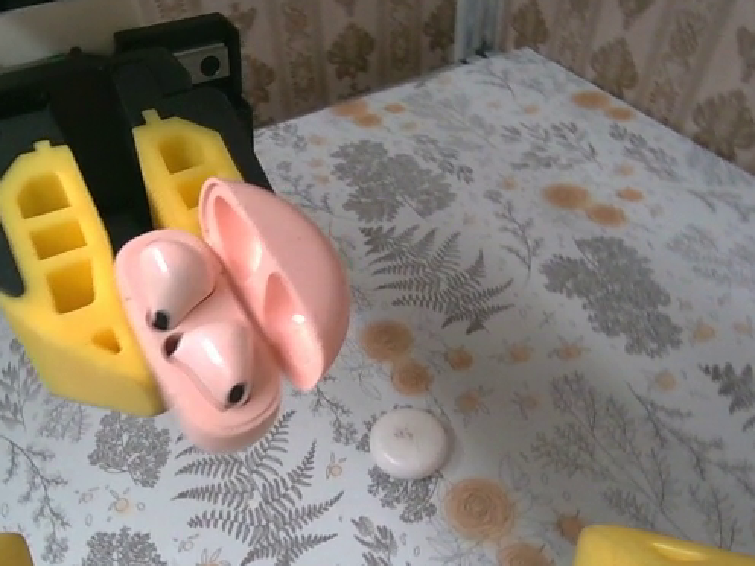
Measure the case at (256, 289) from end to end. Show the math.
Actual size ~ 4.2 cm
Edges: (153, 372), (325, 236)
Size in pixels = sqrt((325 - 153)**2 + (372 - 236)**2) = 219 px
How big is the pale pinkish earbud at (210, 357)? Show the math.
Actual size ~ 1.4 cm
Edges: (210, 323), (210, 397)
Size in pixels = 397 - 323 = 74 px
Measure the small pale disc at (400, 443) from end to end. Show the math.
Actual size ~ 5.0 cm
Edges: (370, 443), (449, 443)
Size in pixels = 449 - 370 = 79 px
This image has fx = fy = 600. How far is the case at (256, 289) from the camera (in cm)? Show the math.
Depth = focal length * actual size / size in pixels = 600 * 4.2 / 219 = 11.5 cm
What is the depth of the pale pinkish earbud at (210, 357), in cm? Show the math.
Depth = focal length * actual size / size in pixels = 600 * 1.4 / 74 = 11.4 cm
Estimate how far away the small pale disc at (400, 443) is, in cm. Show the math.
Depth = focal length * actual size / size in pixels = 600 * 5.0 / 79 = 38.0 cm
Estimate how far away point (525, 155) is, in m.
0.596
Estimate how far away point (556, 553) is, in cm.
33.8
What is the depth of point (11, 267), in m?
0.125
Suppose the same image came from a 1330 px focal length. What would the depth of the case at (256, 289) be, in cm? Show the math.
Depth = focal length * actual size / size in pixels = 1330 * 4.2 / 219 = 25.5 cm
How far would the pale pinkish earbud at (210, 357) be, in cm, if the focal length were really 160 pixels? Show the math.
Depth = focal length * actual size / size in pixels = 160 * 1.4 / 74 = 3.0 cm
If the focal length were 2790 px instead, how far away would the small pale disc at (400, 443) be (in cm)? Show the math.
Depth = focal length * actual size / size in pixels = 2790 * 5.0 / 79 = 176.6 cm
